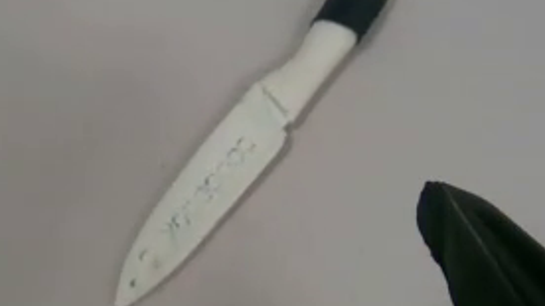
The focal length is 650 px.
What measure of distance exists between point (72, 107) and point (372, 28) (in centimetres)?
15.5

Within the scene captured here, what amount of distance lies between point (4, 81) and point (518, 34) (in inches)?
10.12

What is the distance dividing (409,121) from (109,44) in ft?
0.497

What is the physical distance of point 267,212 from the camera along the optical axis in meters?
0.311

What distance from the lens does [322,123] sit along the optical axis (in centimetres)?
32.9

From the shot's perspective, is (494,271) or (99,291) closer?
(494,271)

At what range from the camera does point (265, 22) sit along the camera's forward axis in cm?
34.0

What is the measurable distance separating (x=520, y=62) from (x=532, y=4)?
0.109 feet

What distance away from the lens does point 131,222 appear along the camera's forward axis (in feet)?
0.976

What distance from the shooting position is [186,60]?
12.85 inches

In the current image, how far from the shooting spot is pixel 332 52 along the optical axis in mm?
322

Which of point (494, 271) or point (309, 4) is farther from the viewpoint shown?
point (309, 4)

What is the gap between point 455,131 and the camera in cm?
33.9

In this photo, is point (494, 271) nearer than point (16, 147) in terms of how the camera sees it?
Yes

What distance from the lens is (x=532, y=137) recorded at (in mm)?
345

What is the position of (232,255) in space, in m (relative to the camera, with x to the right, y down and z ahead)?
(-0.019, 0.048, 0.301)

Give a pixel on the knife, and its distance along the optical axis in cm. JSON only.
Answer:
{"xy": [261, 154], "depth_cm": 31.3}

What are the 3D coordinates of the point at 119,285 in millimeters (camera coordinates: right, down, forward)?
(-69, 60, 286)
